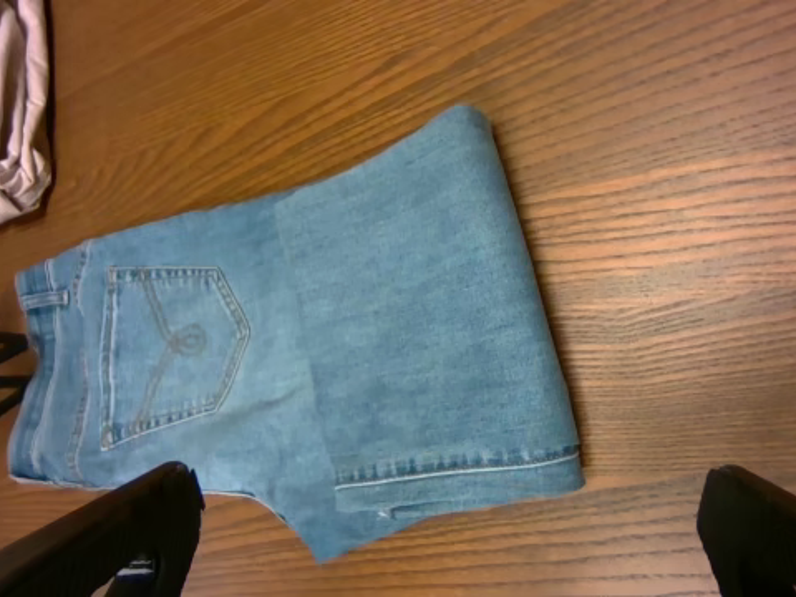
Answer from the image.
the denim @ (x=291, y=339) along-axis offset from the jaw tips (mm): 258
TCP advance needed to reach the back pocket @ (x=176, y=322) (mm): 304
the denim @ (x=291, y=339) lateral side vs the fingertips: left
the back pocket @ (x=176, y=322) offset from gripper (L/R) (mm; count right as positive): -218
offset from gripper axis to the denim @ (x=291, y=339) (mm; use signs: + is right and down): -113, 113
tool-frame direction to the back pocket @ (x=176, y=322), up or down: down
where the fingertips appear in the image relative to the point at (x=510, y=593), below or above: above
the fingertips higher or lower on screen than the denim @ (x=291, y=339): lower
